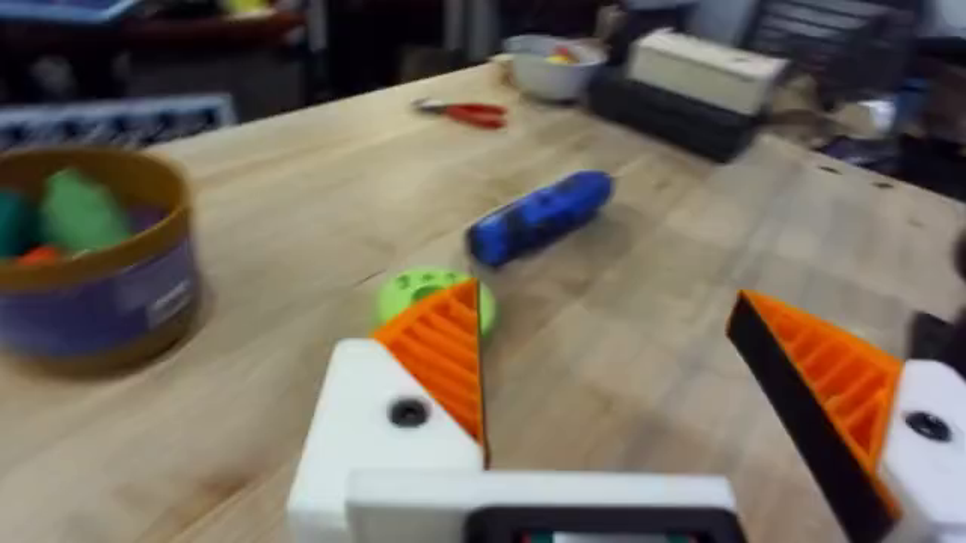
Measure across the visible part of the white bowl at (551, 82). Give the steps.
Physical span ≈ 12.3 cm
Edges: (511, 60), (591, 76)
Span in pixels = √((591 - 511)² + (76 - 60)²) = 82 px
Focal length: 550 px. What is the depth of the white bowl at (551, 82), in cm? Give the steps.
Depth = focal length × physical span / span in pixels = 550 × 12.3 / 82 = 82.5 cm
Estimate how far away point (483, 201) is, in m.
0.584
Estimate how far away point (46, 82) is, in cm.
134.4
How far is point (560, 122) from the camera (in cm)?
80.5
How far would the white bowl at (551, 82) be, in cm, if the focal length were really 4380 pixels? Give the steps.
Depth = focal length × physical span / span in pixels = 4380 × 12.3 / 82 = 657.0 cm
